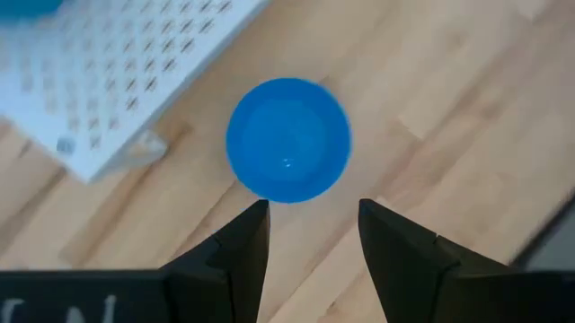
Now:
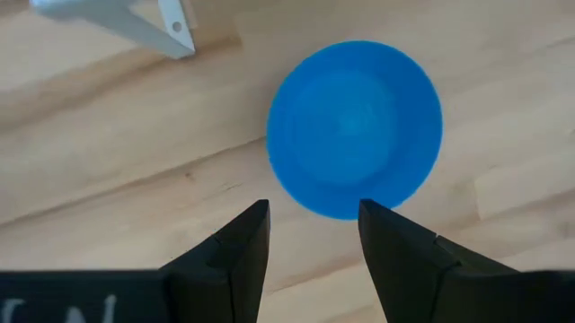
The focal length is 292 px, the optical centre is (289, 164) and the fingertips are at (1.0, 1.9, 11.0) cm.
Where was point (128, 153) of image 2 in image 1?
[161, 235]
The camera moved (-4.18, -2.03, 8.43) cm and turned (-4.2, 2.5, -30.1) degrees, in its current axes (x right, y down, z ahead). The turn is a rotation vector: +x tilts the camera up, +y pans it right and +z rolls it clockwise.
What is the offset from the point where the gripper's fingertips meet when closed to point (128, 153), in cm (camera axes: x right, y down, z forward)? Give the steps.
Match in image 1: (161, 235)
Lens distortion: small
Corrected for the turn = (161, 235) rotated by (4.2, -2.5, 30.1) degrees = (134, 137)
Shift in y = 137 - 153 = -16 px
Pixels from centre = 137 - 164 = -27 px
Depth = (focal length * move down - pixels from centre * move ahead) / shift = (292 * (-2.03) - (-27) * 8.43) / (-16) = (-592.76 - (-227.61)) / (-16) = -365.15 / (-16) = 22.8 cm
Right of the camera = (x - centre x) * depth / focal length = (128 - 289) * 22.8 / 292 = -12.6 cm
Down from the camera = (y - centre y) * depth / focal length = (153 - 164) * 22.8 / 292 = -0.9 cm
From the fingertips = (right, down, depth) - fingertips = (-12.6, -0.9, 22.8) - (1.0, 1.9, 11.0) = (-13.6, -2.8, 11.8) cm
Is that point where the fingertips would close? no
